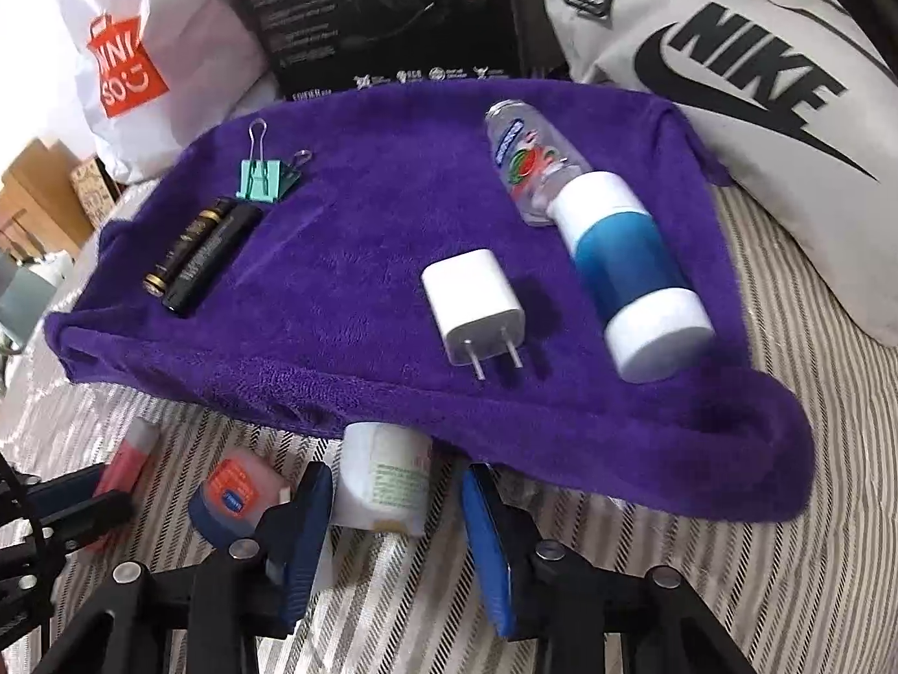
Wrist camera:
In this picture, how far from the camera is the charger in m? A rough figure will do. Reply in plain English. -> Depth: 0.12 m.
How far should the jaws open to grab the charger in m? A rough figure will do. Reply in plain English. -> It's about 0.03 m across.
depth from camera for the bottle seen at <657, 325>
Use m. A rough figure will do. Reply in plain English. -> 0.10 m from the camera.
